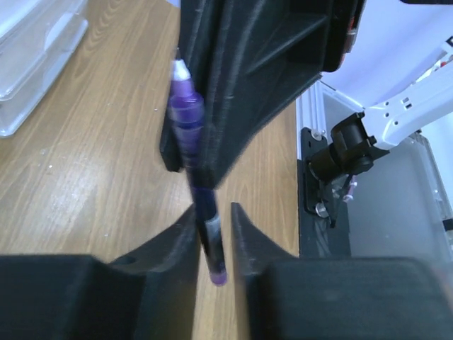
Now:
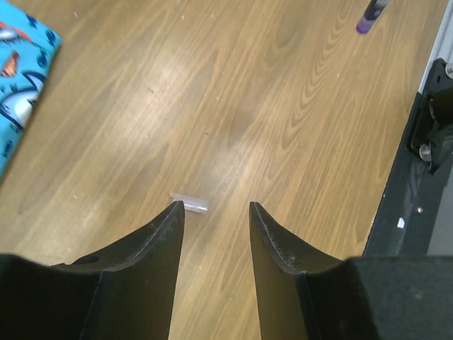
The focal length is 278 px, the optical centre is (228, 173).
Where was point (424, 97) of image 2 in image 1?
[304, 162]
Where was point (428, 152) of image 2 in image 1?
[324, 209]
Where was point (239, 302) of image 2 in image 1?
out of view
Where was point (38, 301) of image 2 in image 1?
on the gripper
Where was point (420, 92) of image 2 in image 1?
[300, 158]
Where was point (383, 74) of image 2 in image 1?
[263, 154]
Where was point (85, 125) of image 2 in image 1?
out of view
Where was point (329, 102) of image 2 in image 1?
[222, 196]
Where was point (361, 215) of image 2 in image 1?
hidden
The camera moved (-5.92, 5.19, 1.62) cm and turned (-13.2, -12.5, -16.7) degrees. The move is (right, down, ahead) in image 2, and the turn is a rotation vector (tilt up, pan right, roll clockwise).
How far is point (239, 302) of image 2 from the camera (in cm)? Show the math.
Same point in image 1: out of view, so can't triangulate
Depth by eye: about 32.2 cm
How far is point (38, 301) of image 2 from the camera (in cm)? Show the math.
Same point in image 1: it moves with the camera, so can't triangulate
Depth by eye: about 4.0 cm
